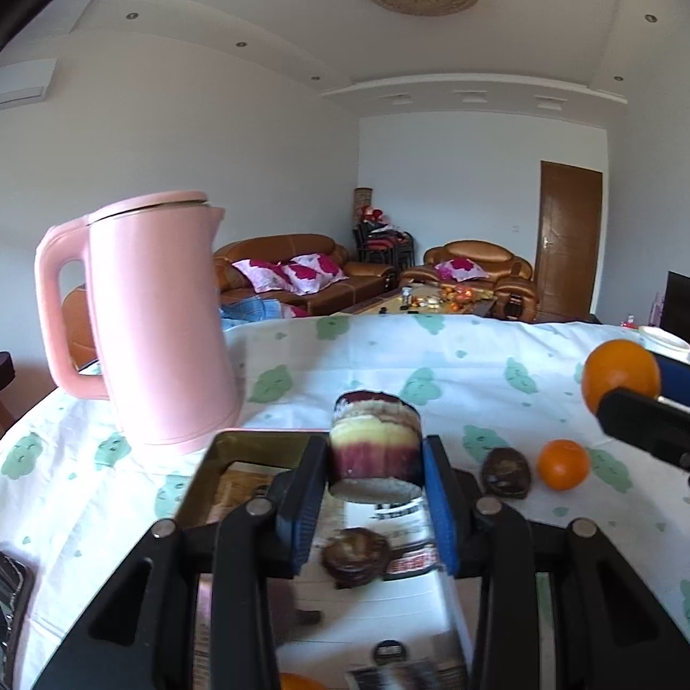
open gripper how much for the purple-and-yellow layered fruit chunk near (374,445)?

about 3.1cm

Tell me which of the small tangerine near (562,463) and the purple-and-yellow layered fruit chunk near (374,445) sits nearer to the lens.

the purple-and-yellow layered fruit chunk

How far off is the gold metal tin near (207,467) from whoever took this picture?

about 19.6cm

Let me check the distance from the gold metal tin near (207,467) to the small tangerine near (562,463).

about 26.6cm

